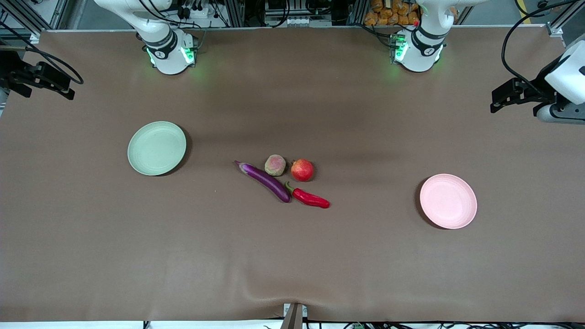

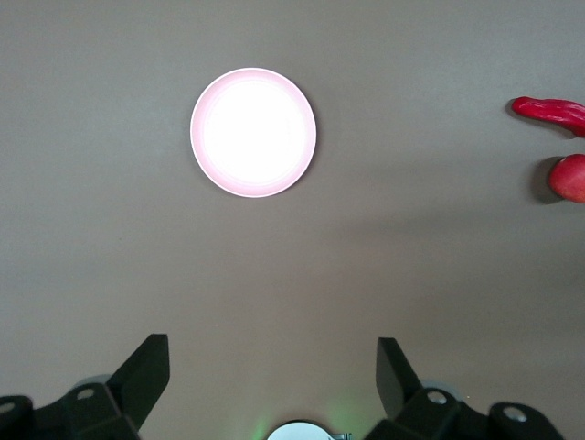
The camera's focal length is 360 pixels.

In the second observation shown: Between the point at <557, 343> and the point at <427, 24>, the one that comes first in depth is the point at <427, 24>.
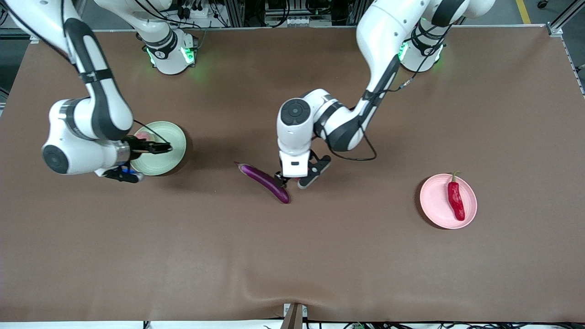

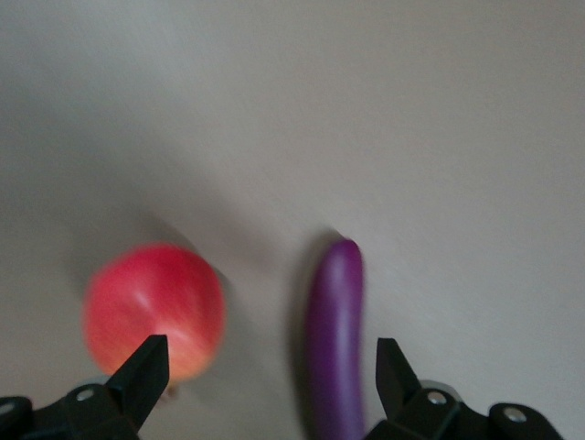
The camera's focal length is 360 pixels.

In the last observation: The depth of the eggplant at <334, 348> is 8.7 in.
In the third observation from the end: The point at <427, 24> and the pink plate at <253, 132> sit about 12.4 in from each other.
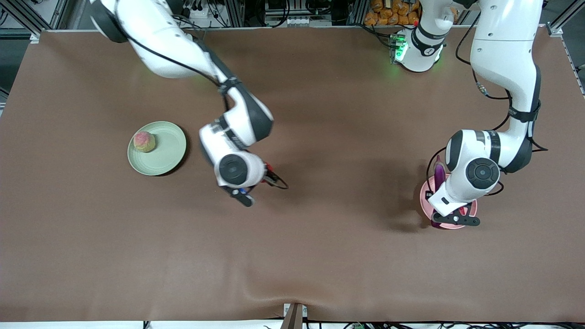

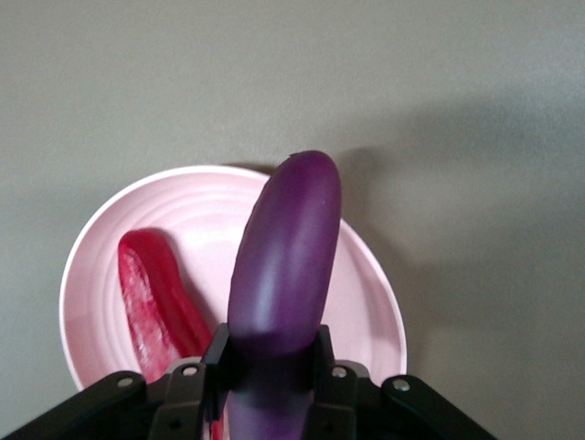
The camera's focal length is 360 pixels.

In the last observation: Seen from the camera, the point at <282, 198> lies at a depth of 5.0 in.
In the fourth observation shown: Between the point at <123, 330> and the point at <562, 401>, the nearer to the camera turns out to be the point at <123, 330>.
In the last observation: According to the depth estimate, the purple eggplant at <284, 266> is 4.8 in from the camera.
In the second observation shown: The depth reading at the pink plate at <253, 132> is 22.6 in.
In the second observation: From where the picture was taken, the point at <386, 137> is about 22.8 in away.
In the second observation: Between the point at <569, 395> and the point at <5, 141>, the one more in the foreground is the point at <5, 141>.
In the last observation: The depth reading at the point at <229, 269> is 8.1 in.
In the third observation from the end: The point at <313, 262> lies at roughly 9.8 in from the camera.
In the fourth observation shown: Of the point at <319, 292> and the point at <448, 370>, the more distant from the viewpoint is the point at <448, 370>.
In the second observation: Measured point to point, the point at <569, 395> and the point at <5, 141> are 44.1 in apart.
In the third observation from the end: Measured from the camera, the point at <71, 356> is 9.2 in away.
